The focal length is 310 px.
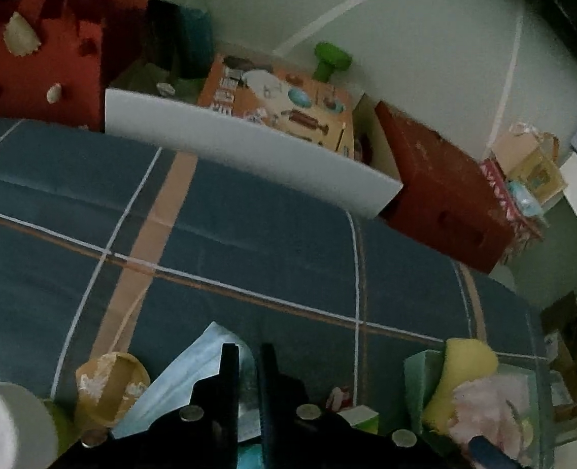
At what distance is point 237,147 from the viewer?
367 mm

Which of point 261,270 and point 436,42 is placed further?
point 436,42

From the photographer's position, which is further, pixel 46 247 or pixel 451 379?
pixel 451 379

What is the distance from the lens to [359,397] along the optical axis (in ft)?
0.794

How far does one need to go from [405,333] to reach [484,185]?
51.7cm

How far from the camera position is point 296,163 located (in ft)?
1.259

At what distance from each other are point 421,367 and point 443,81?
1.992 ft

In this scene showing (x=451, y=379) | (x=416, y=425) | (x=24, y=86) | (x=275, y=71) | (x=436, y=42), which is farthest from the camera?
(x=436, y=42)

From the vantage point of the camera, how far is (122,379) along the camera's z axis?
162mm

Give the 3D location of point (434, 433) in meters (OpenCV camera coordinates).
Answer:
(0.144, 0.175, 0.223)

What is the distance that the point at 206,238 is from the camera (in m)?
0.274

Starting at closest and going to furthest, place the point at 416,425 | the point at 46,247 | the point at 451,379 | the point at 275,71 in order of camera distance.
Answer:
the point at 46,247 < the point at 416,425 < the point at 451,379 < the point at 275,71

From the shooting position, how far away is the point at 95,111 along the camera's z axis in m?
0.321

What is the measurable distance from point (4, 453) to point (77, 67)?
391 millimetres

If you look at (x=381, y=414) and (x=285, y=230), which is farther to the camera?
(x=285, y=230)

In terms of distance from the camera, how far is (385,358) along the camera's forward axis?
278 mm

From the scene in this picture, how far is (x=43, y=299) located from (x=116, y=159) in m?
0.169

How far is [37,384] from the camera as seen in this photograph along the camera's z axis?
0.465 feet

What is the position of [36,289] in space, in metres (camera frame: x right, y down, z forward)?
(-0.189, 0.036, 0.178)

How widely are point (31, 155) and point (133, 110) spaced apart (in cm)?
13.4

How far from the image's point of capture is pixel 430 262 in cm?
40.9

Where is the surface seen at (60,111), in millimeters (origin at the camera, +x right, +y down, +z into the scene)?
(-293, -178, 312)

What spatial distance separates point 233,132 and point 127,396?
30.0cm
